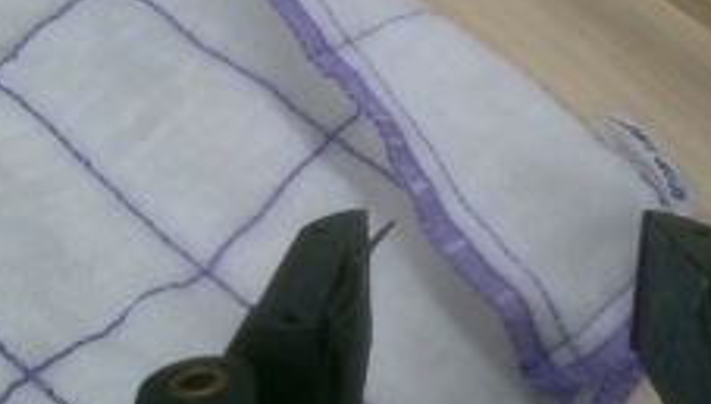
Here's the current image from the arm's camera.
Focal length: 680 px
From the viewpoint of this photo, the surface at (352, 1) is 18.3 cm away.
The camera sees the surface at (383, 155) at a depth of 16.9 cm.
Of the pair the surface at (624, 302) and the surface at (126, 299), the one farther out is the surface at (126, 299).
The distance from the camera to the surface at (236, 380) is 6.8 cm.
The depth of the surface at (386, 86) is 16.6 cm.
